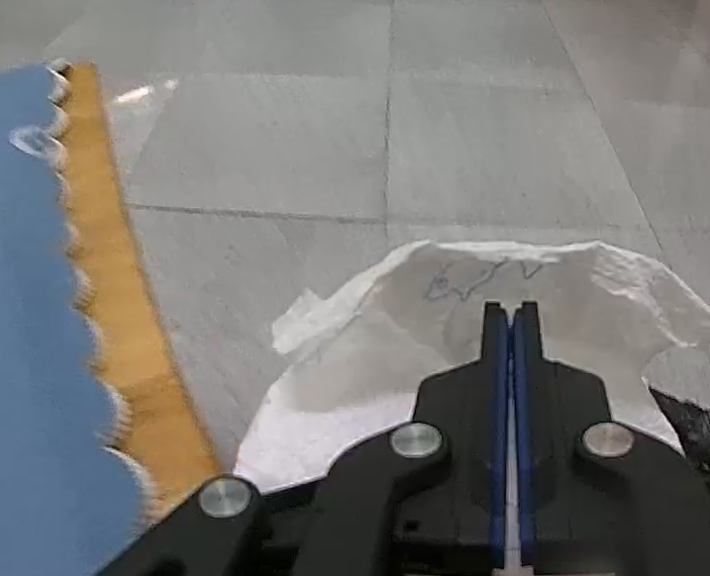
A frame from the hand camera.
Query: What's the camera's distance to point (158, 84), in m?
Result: 1.320
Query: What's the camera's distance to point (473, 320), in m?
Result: 0.125
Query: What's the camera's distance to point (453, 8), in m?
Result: 1.659
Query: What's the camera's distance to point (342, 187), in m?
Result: 1.088
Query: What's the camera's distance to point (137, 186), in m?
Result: 1.077
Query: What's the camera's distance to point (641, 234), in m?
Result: 1.014
